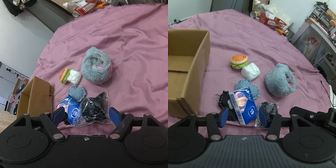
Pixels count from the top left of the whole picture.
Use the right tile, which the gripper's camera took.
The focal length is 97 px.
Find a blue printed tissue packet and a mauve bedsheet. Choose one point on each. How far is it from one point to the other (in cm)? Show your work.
Blue printed tissue packet: at (243, 105), depth ≈ 18.0 cm
Mauve bedsheet: at (232, 39), depth ≈ 33.4 cm
Offset in the image plane ≈ 22.1 cm
Depth offset = 33.4 - 18.0 = 15.4 cm
Straight-line distance = √(offset in the image plane² + depth offset²) = √(22.1² + 15.4²) = 26.9 cm
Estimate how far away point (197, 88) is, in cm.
16.3
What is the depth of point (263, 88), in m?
0.26
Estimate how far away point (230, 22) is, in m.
0.41
